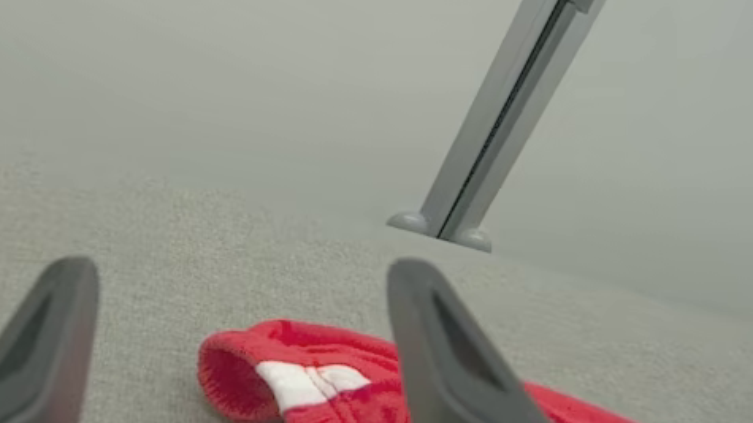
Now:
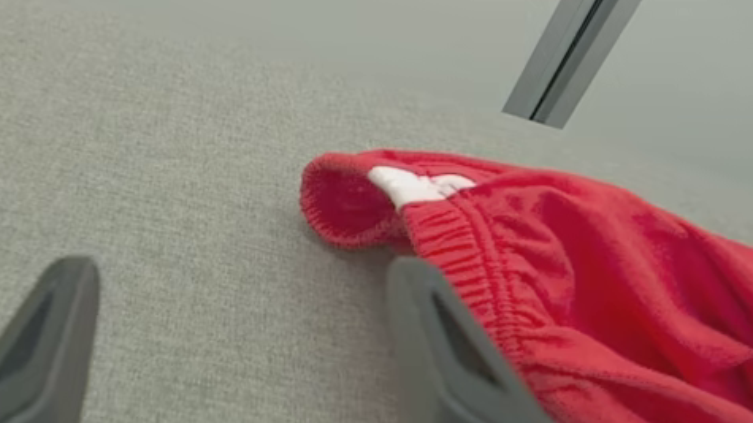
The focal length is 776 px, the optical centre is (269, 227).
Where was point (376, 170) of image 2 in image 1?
[264, 364]
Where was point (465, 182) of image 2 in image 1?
[348, 377]
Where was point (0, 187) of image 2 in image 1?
out of view
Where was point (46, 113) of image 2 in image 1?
out of view
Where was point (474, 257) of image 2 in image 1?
out of view
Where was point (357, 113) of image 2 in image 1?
[265, 254]
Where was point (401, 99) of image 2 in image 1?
[310, 236]
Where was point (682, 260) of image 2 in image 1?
out of view
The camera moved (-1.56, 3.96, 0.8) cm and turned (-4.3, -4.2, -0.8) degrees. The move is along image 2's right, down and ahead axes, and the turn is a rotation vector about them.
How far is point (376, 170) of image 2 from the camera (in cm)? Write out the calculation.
Match in image 1: (264, 364)
Lens distortion: small
Corrected for the turn = (264, 364) rotated by (4.3, 4.2, 0.8) degrees = (319, 305)
Shift in y = 305 - 170 = 135 px
Pixels from centre = 305 - 227 = 78 px
Depth = (focal length * move down - pixels from centre * move ahead) / shift = (776 * 3.96 - 78 * 0.8) / 135 = (3072.96 - 62.4) / 135 = 3010.56 / 135 = 22.3 cm
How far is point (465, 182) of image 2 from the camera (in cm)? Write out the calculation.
Match in image 1: (348, 377)
Lens distortion: small
Corrected for the turn = (348, 377) rotated by (4.3, 4.2, 0.8) degrees = (403, 320)
Shift in y = 320 - 182 = 138 px
Pixels from centre = 320 - 227 = 93 px
Depth = (focal length * move down - pixels from centre * move ahead) / shift = (776 * 3.96 - 93 * 0.8) / 138 = (3072.96 - 74.4) / 138 = 2998.56 / 138 = 21.7 cm
